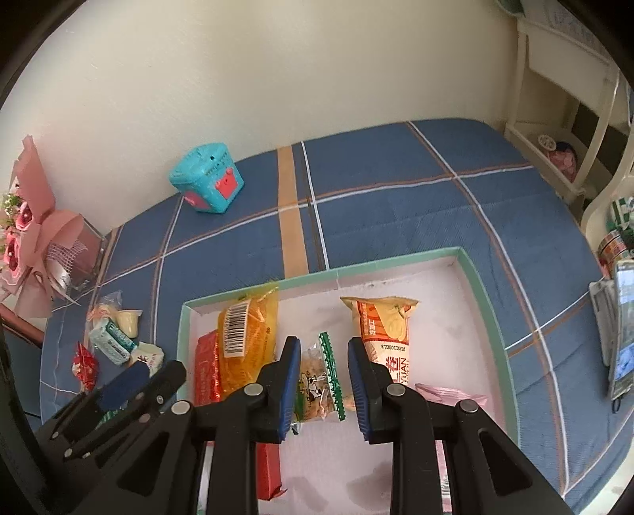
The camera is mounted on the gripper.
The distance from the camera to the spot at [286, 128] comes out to 35.9 cm.
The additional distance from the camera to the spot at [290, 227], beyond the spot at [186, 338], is 6.0 cm.
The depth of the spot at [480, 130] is 33.3 cm.
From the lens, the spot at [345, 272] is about 22.2 cm away.
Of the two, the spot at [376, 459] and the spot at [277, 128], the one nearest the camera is the spot at [376, 459].
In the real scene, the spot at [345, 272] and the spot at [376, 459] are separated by 17.1 cm, point to point.
